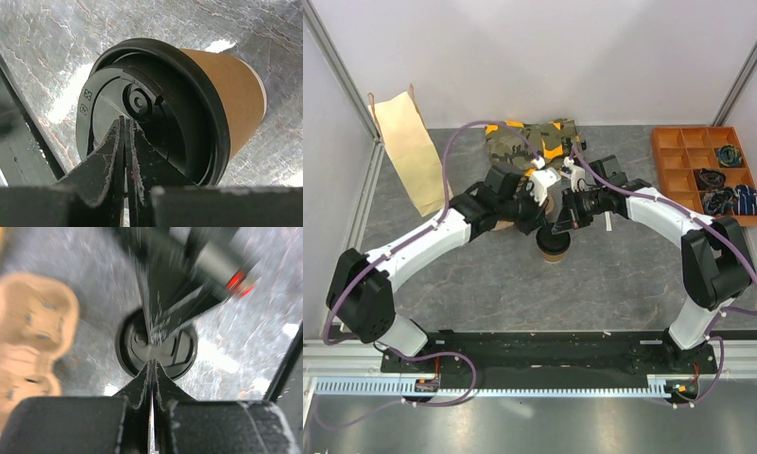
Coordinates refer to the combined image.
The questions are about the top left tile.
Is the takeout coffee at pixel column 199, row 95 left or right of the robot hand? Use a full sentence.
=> The takeout coffee at pixel column 199, row 95 is positioned to the gripper's right.
